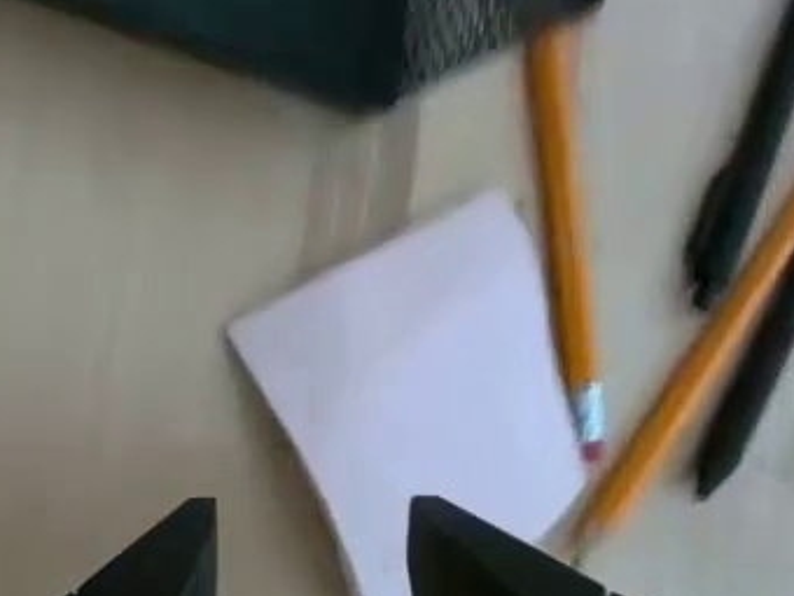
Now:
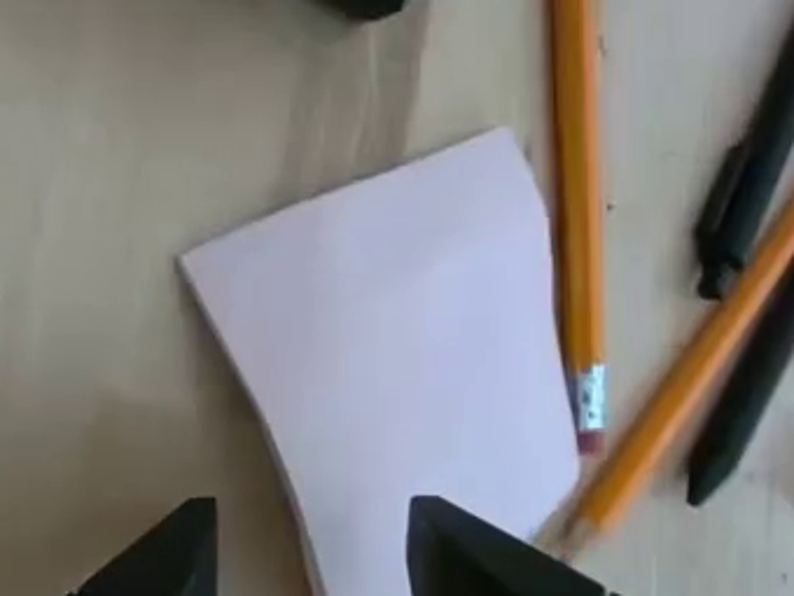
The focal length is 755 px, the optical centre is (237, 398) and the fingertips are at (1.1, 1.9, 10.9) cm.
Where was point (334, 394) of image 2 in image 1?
[356, 426]
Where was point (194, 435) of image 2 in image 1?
[244, 469]
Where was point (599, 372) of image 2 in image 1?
[596, 389]
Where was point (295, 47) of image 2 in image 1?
[307, 147]
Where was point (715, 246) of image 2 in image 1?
[706, 264]
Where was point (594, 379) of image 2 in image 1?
[591, 396]
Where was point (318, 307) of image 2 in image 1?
[340, 357]
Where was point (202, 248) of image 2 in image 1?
[245, 318]
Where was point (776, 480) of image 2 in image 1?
[787, 473]
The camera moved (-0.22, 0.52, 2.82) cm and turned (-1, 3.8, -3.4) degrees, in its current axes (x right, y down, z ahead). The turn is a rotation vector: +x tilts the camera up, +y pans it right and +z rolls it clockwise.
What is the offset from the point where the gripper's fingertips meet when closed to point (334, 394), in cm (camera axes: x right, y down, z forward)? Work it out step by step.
Same point in image 1: (356, 426)
Lens distortion: small
With the camera's turn undone = (356, 426) rotated by (1, -3.8, 3.4) degrees = (304, 418)
Disparity in x = 304 − 334 = -30 px
Pixels from centre = 304 − 237 = 67 px
Depth = (focal length × move right − pixels from centre × move ahead) / disparity = (755 × (-0.22) − 67 × 2.82) / (-30) = (-166.1 − 188.94) / (-30) = -355.04 / (-30) = 11.8 cm
Right of the camera = (x − centre x) × depth / focal length = (334 − 237) × 11.8 / 755 = 1.5 cm
Down from the camera = (y − centre y) × depth / focal length = (394 − 398) × 11.8 / 755 = -0.1 cm
Offset = (right, down, depth) − fingertips = (1.5, -0.1, 11.8) − (1.1, 1.9, 10.9) = (0.4, -2.0, 0.9) cm
Would closing now pinch that exact spot? no
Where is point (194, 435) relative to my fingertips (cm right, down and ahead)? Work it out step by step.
Same point in image 1: (244, 469)
Lens distortion: small
With the camera's turn undone = (244, 469) rotated by (1, -3.8, 3.4) degrees = (190, 455)
Disparity in y = 455 − 435 = 20 px
Pixels from centre = 455 − 398 = 57 px
Depth = (focal length × move down − pixels from centre × move ahead) / disparity = (755 × 0.52 − 57 × 2.82) / 20 = (392.6 − 160.74) / 20 = 231.86 / 20 = 11.6 cm
Right of the camera = (x − centre x) × depth / focal length = (194 − 237) × 11.6 / 755 = -0.7 cm
Down from the camera = (y − centre y) × depth / focal length = (435 − 398) × 11.6 / 755 = 0.6 cm
Offset = (right, down, depth) − fingertips = (-0.7, 0.6, 11.6) − (1.1, 1.9, 10.9) = (-1.8, -1.3, 0.7) cm
Would closing now pinch that exact spot? maybe
